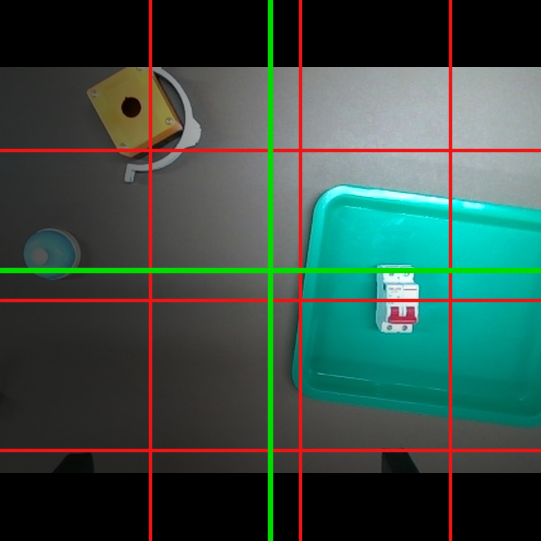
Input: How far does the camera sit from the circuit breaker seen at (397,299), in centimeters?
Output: around 54.3 cm
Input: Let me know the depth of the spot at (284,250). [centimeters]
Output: around 60.7 cm
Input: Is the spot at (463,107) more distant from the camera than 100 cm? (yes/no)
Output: no
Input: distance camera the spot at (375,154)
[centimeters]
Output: around 58.8 cm
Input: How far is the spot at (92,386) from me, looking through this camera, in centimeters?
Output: around 63.7 cm
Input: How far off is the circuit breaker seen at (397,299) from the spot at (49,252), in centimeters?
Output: around 40.8 cm
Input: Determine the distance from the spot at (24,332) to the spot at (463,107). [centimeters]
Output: around 61.5 cm
